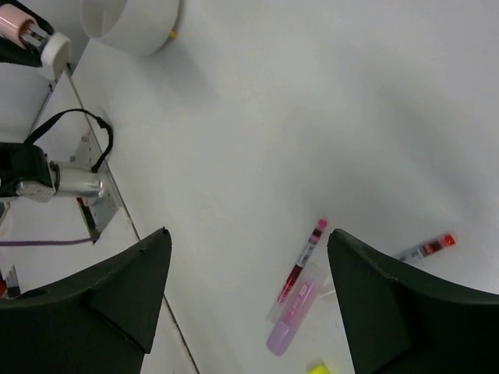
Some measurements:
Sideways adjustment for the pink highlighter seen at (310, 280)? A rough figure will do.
7 cm right
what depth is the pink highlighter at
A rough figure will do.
~34 cm
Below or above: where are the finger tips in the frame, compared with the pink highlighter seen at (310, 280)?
above
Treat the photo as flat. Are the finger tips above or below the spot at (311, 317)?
above
